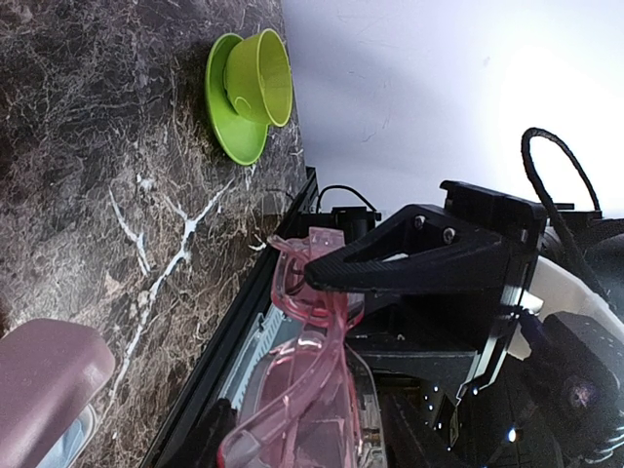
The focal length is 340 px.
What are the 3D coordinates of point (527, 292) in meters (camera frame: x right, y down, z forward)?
(0.108, 0.027, 0.134)

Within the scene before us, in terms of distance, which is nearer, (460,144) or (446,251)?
(446,251)

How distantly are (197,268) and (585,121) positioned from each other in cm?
80.8

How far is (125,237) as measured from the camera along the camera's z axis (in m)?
0.21

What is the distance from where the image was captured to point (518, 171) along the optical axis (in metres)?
0.63

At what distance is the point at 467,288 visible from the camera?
0.12 meters

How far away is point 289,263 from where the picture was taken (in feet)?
0.49

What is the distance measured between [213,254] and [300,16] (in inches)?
21.16

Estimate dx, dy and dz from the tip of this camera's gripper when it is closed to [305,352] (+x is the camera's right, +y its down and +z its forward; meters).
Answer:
(-0.002, -0.017, 0.010)

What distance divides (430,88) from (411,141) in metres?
0.12

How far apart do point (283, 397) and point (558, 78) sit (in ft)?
2.56

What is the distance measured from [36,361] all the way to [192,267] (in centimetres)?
20.6

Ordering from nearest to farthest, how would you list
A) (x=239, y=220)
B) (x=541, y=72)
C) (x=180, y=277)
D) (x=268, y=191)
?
(x=180, y=277), (x=239, y=220), (x=268, y=191), (x=541, y=72)

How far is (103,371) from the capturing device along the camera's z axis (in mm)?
93

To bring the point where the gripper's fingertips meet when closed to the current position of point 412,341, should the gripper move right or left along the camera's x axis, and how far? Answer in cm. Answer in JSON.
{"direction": "right", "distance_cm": 4.6}

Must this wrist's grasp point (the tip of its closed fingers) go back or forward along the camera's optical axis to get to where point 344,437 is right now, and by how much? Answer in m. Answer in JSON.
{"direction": "back", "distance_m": 0.017}

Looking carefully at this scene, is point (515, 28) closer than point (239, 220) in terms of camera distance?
No

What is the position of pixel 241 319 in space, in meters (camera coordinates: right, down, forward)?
(-0.074, 0.099, 0.383)

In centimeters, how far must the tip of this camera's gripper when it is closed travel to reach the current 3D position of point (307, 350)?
2.0

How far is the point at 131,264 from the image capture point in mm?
214

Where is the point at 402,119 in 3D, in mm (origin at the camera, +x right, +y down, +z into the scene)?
(204, -239, 645)

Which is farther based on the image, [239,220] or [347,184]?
[347,184]

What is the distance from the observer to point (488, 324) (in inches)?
5.07

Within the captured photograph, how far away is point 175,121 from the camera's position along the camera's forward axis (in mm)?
261

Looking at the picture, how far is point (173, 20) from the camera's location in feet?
0.79

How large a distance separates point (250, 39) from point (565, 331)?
1.144 ft

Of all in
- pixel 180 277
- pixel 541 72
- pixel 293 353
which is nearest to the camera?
pixel 293 353
